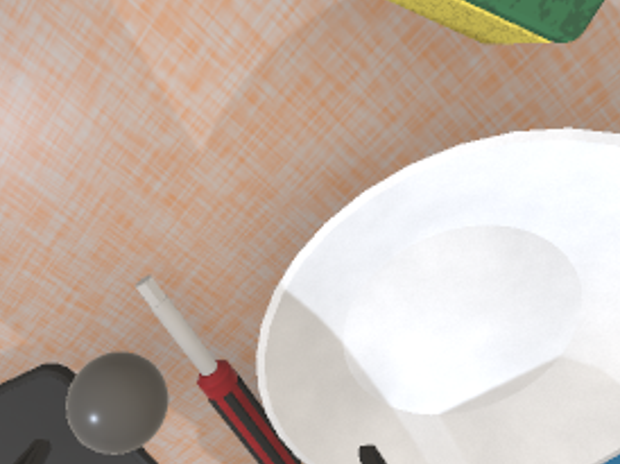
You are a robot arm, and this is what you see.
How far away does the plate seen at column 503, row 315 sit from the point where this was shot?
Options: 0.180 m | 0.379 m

0.180 m

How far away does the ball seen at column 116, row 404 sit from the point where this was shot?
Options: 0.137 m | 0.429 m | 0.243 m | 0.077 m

0.137 m

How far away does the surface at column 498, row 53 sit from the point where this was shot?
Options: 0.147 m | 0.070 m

0.147 m

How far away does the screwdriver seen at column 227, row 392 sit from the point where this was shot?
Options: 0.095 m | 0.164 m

0.164 m

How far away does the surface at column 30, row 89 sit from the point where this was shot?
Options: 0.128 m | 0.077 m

0.128 m

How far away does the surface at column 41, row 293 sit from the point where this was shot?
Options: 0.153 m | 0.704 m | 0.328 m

0.153 m

